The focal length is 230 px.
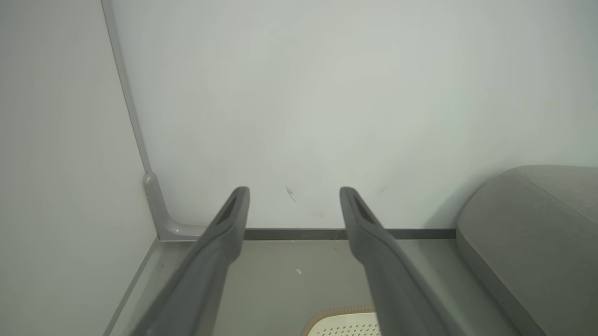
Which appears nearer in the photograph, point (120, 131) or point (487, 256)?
point (120, 131)

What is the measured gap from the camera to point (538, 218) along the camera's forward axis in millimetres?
448

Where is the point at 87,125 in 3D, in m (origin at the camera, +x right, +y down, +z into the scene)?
(-0.324, -0.055, 0.338)

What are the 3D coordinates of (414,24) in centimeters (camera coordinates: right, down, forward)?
(21.3, -25.5, 41.8)

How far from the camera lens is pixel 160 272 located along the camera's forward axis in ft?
1.830

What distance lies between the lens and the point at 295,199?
614 mm

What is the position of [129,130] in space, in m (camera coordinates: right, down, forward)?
(-0.330, -0.061, 0.438)

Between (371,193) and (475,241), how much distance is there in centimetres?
29.2

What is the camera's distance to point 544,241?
428 millimetres

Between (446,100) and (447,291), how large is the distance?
1.609 ft

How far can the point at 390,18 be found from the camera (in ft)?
1.348

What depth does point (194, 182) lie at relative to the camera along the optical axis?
21.91 inches

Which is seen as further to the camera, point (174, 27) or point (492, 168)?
point (492, 168)

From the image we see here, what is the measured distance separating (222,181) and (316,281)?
1.129 ft

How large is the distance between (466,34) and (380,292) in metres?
0.550

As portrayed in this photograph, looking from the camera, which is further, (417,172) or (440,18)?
(417,172)

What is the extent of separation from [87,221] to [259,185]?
1.090ft

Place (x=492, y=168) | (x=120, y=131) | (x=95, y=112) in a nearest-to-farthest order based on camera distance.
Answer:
(x=95, y=112) < (x=120, y=131) < (x=492, y=168)

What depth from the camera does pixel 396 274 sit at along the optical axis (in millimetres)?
64

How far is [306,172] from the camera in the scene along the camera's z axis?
22.51 inches

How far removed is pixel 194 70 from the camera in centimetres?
43.1

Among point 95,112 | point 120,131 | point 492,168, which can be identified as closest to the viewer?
point 95,112

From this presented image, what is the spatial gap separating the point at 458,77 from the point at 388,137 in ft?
0.604
